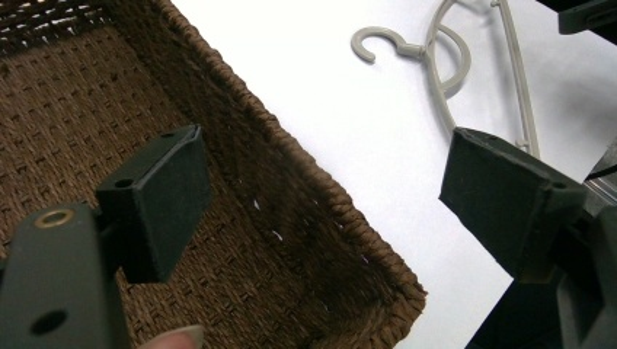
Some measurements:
Distance of the spot at pixel column 220, row 135 relative to the spot at pixel column 37, row 73 (cm)?
Answer:
20.1 cm
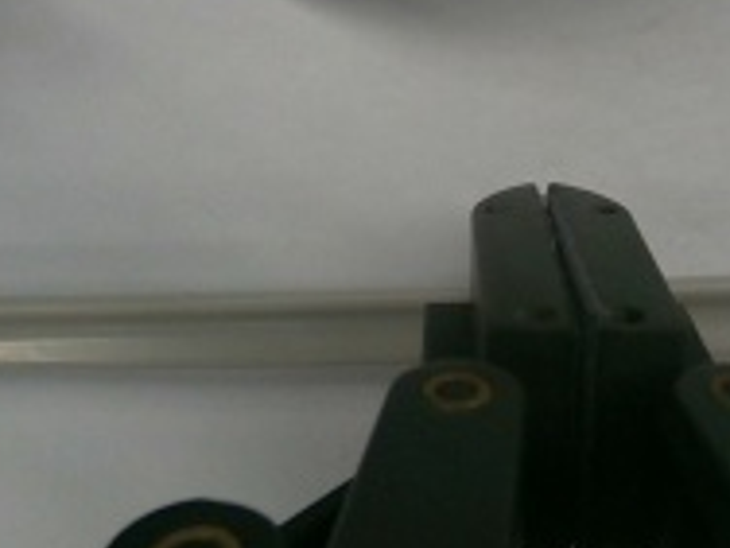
Distance of the bar @ column 36, row 336 relative to the spot at pixel column 238, row 394 (cm)?
Answer:
2.8 cm
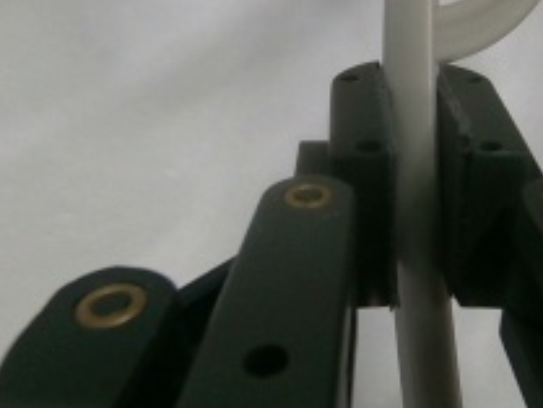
Distance of the spot at pixel column 16, row 297 relative to the pale rod @ column 414, row 115 (cm)?
Answer:
9.4 cm
